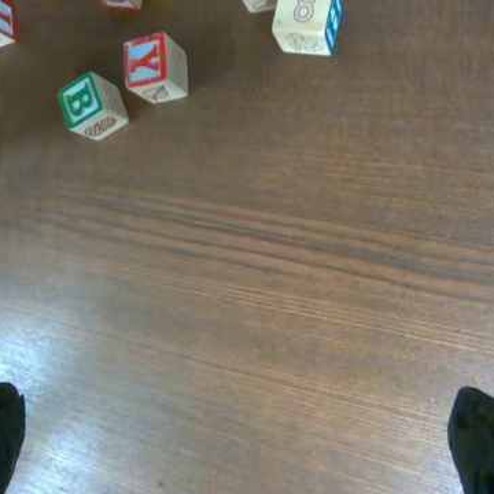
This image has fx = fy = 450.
Horizontally, the gripper falls on this side of the pale block seen at <154, 56> in the photo: right
As viewed by the camera, the gripper fingers sit, relative to the green-faced cube seen at <93, 110>, on the right.
